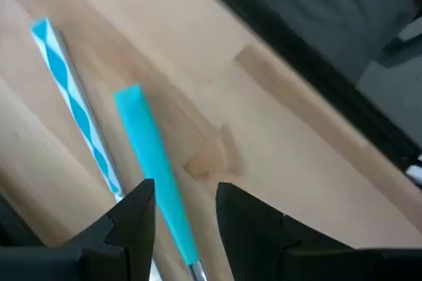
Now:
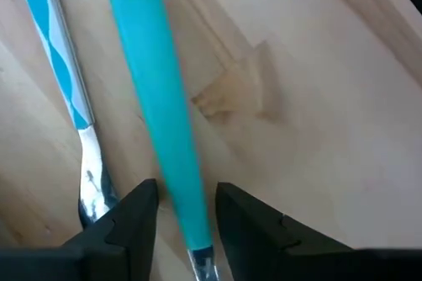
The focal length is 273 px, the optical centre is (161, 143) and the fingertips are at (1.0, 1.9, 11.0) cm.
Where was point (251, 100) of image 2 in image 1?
[220, 163]
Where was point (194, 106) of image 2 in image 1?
[185, 171]
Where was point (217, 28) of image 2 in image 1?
[193, 120]
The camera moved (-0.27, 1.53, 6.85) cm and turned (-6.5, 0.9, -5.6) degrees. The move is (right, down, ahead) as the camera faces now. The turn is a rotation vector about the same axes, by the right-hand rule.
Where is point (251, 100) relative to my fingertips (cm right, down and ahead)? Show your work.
Match in image 1: (220, 163)
Lens distortion: small
Without the rotation = (220, 163) rotated by (6.5, -0.9, 5.6) degrees = (215, 137)
Parallax in y = 137 - 100 = 37 px
Pixels from centre = 137 - 143 = -6 px
Depth = (focal length · move down - pixels from centre · move ahead) / parallax = (273 · 1.53 - (-6) · 6.85) / 37 = (417.69 - (-41.1)) / 37 = 458.79 / 37 = 12.4 cm
Right of the camera = (x - centre x) · depth / focal length = (251 - 161) · 12.4 / 273 = 4.1 cm
Down from the camera = (y - centre y) · depth / focal length = (100 - 143) · 12.4 / 273 = -2.0 cm
Offset = (right, down, depth) - fingertips = (4.1, -2.0, 12.4) - (1.0, 1.9, 11.0) = (3.1, -3.9, 1.4) cm
Would closing now pinch that exact spot? no
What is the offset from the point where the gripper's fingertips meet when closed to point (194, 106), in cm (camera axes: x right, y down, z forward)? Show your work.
Match in image 1: (185, 171)
Lens distortion: small
Without the rotation = (185, 171) rotated by (6.5, -0.9, 5.6) degrees = (179, 142)
Parallax in y = 142 - 106 = 36 px
Pixels from centre = 142 - 143 = -1 px
Depth = (focal length · move down - pixels from centre · move ahead) / parallax = (273 · 1.53 - (-1) · 6.85) / 36 = (417.69 - (-6.85)) / 36 = 424.54 / 36 = 11.8 cm
Right of the camera = (x - centre x) · depth / focal length = (194 - 161) · 11.8 / 273 = 1.4 cm
Down from the camera = (y - centre y) · depth / focal length = (106 - 143) · 11.8 / 273 = -1.6 cm
Offset = (right, down, depth) - fingertips = (1.4, -1.6, 11.8) - (1.0, 1.9, 11.0) = (0.4, -3.5, 0.8) cm
Would closing now pinch that exact spot? no
